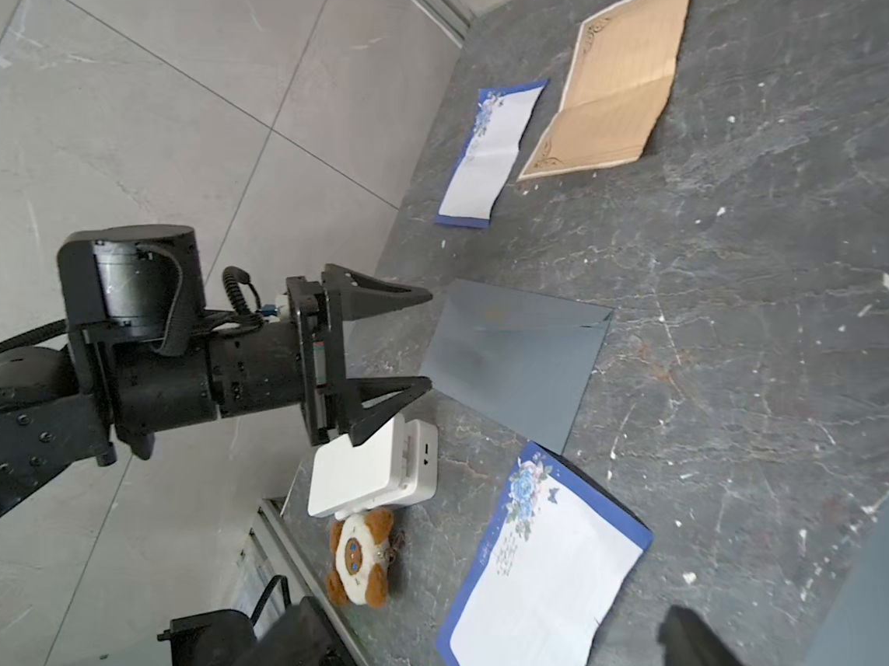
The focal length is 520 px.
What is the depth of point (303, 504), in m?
0.642
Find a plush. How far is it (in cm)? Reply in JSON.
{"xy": [360, 535], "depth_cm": 47.0}
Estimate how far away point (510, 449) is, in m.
0.422
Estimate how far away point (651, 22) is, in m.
0.460
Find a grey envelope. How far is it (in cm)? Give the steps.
Location: (516, 344)
Opposite edges: (487, 416), (532, 293)
Apparent size = √((532 - 487)² + (416 - 293)²) = 131 px
True size ≈ 10.8 cm
Distance = focal length · true size / apparent size = 520 · 10.8 / 131 = 42.9 cm
